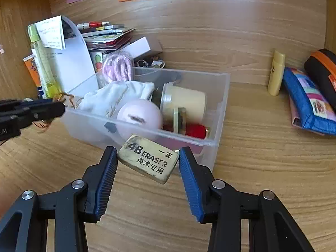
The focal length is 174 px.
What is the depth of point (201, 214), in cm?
6.1
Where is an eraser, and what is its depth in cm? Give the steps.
Location: (148, 157)
Edges: (139, 172), (155, 142)
Apparent size = sqrt((155 - 139)**2 + (172 - 142)**2) = 34 px
Actual size ~ 2.4 cm
Distance from the camera = focal length * actual size / apparent size = 174 * 2.4 / 34 = 12.3 cm
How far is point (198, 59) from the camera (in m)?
0.392
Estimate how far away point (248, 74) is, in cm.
36.1
